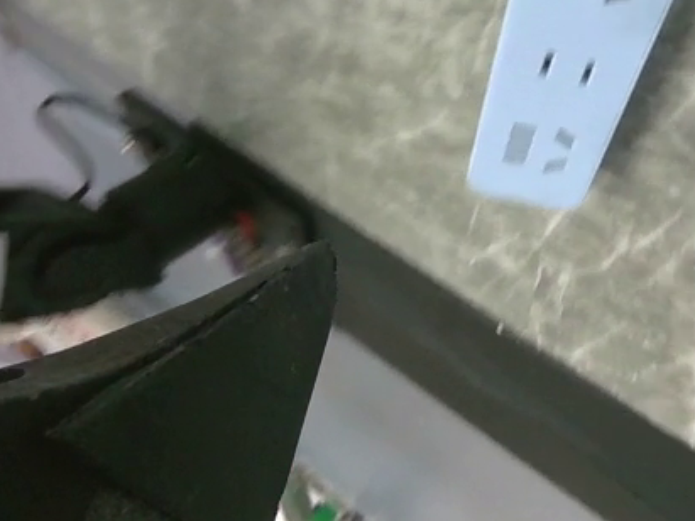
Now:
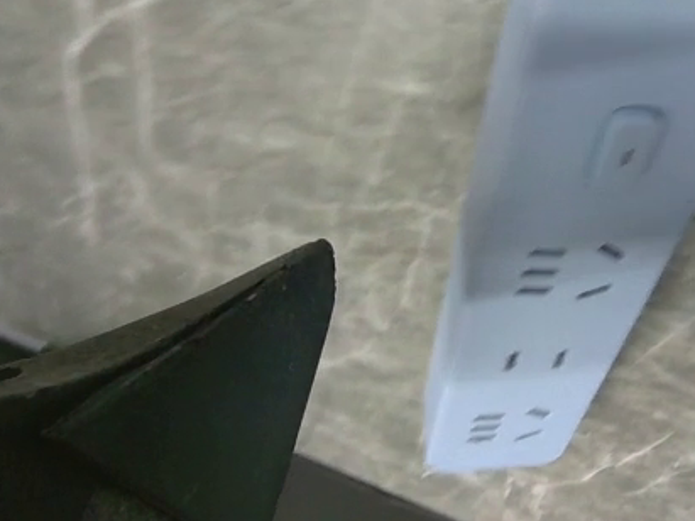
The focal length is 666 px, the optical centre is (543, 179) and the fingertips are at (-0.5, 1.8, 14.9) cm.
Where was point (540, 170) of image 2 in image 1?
out of view
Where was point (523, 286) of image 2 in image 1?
out of view
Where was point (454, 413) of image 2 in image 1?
[492, 118]
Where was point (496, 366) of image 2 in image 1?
[533, 67]
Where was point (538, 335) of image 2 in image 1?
[570, 38]
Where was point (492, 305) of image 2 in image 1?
out of view
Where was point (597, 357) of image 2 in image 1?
[619, 82]
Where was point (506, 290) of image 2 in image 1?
out of view
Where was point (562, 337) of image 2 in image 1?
[590, 46]
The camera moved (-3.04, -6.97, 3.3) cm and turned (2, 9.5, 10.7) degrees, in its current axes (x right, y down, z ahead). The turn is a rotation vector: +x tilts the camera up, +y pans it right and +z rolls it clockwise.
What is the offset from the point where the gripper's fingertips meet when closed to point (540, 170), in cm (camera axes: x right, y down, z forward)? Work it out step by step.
In image 1: out of view, so can't triangulate
Depth by eye: about 12.2 cm
Right of the camera = (x - centre x) * depth / focal length = (540 - 543) * 12.2 / 666 = -0.1 cm
Down from the camera = (y - centre y) * depth / focal length = (170 - 179) * 12.2 / 666 = -0.2 cm
From the fingertips = (right, down, depth) - fingertips = (-0.1, -0.2, 12.2) - (-0.5, 1.8, 14.9) = (0.4, -2.0, -2.7) cm
Between the fingers? no
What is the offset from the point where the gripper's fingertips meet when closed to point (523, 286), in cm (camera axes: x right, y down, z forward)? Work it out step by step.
In image 1: out of view, so can't triangulate
Depth by eye: about 14.5 cm
Right of the camera = (x - centre x) * depth / focal length = (523 - 543) * 14.5 / 666 = -0.4 cm
Down from the camera = (y - centre y) * depth / focal length = (286 - 179) * 14.5 / 666 = 2.3 cm
From the fingertips = (right, down, depth) - fingertips = (-0.4, 2.3, 14.5) - (-0.5, 1.8, 14.9) = (0.1, 0.5, -0.4) cm
Between the fingers? yes
